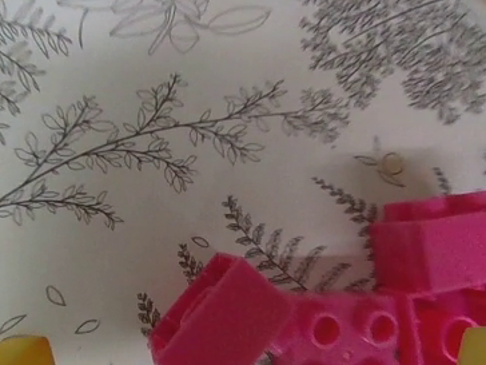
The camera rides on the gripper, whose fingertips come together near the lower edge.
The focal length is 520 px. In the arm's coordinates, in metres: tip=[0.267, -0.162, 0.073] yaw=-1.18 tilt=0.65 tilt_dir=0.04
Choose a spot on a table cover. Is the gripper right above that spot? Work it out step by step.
Table cover: at (15, 289)
Where the gripper would land: (223, 334)
Error right in the image ~ -0.051 m
Error up in the image ~ 0.009 m
Image right, in the arm's axes = (cos(yaw), sin(yaw)) = (cos(-1.18), sin(-1.18)) = (0.381, -0.925)
Image up, in the arm's axes = (-sin(yaw), cos(yaw)) = (0.925, 0.381)
Move = error right * image right + error up * image up = -0.051 * (0.381, -0.925) + 0.009 * (0.925, 0.381) = (-0.011, 0.051) m
Goal = tip + move = (0.267, -0.162) + (-0.011, 0.051) = (0.256, -0.111) m
Length of the move = sqrt((-0.011)**2 + 0.051**2) = 0.052 m
Lined up (within 0.02 m)? 0.052 >= 0.02, so no
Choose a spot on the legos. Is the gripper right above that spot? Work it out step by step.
Legos: at (339, 348)
Where the gripper would land: (223, 334)
Error right in the image ~ 0.034 m
Error up in the image ~ -0.007 m
Image right, in the arm's axes = (cos(yaw), sin(yaw)) = (cos(-1.18), sin(-1.18)) = (0.381, -0.925)
Image up, in the arm's axes = (-sin(yaw), cos(yaw)) = (0.925, 0.381)
Move = error right * image right + error up * image up = 0.034 * (0.381, -0.925) + (-0.007) * (0.925, 0.381) = (0.006, -0.034) m
Goal = tip + move = (0.267, -0.162) + (0.006, -0.034) = (0.273, -0.196) m
Length of the move = sqrt(0.006**2 + (-0.034)**2) = 0.035 m
Lined up (within 0.02 m)? 0.035 >= 0.02, so no
